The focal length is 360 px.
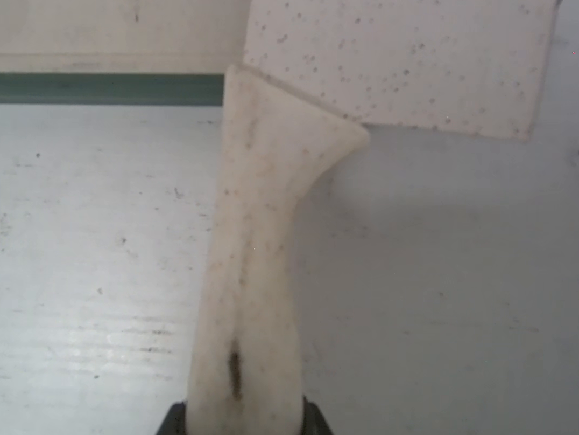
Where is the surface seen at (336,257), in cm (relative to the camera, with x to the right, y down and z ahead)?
(1.3, 1.1, 11.2)

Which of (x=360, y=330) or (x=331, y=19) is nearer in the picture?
(x=331, y=19)

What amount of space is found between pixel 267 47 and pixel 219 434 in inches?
3.37

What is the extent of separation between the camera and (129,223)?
105 mm

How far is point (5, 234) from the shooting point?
101mm

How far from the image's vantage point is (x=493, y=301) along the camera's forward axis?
117mm

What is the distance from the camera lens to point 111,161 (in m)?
0.10

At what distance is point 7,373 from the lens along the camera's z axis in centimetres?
10.5

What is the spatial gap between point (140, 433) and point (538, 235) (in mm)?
133

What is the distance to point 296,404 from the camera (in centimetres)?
8.2

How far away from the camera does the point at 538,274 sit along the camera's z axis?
0.386ft

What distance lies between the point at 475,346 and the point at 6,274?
146mm

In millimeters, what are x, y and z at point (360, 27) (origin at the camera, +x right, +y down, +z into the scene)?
(17, -45, 95)

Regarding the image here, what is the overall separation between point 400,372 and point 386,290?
2.4 centimetres

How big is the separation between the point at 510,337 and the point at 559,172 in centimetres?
4.6

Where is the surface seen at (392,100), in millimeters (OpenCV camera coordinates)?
(26, -28, 99)

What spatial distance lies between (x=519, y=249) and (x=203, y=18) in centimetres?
11.0

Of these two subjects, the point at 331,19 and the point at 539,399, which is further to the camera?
the point at 539,399

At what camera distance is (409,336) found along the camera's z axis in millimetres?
116

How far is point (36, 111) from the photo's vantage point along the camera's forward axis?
0.10 m
